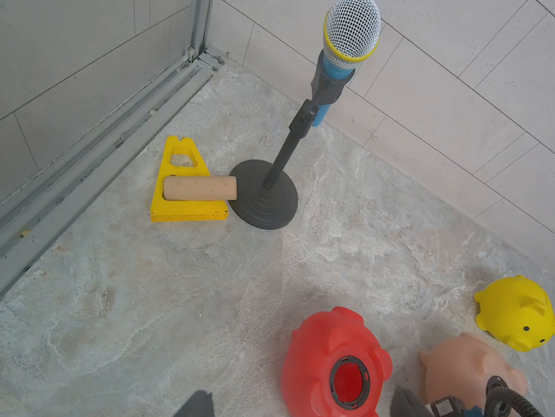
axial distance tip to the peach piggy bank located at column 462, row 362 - 19 cm
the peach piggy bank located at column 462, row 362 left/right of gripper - right
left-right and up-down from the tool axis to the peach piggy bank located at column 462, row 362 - right 20 cm; down 21 cm
